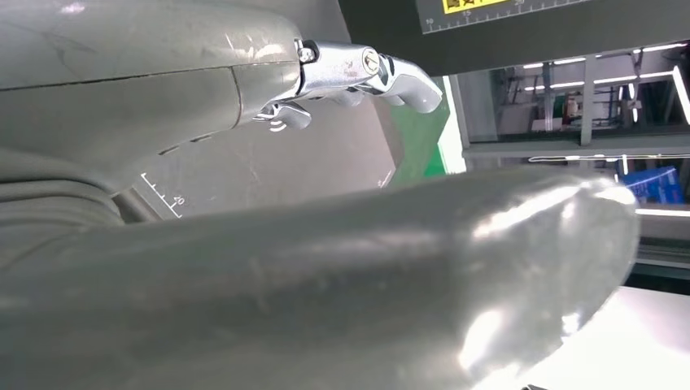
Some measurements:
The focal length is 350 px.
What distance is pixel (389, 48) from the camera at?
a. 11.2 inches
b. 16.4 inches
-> b. 16.4 inches
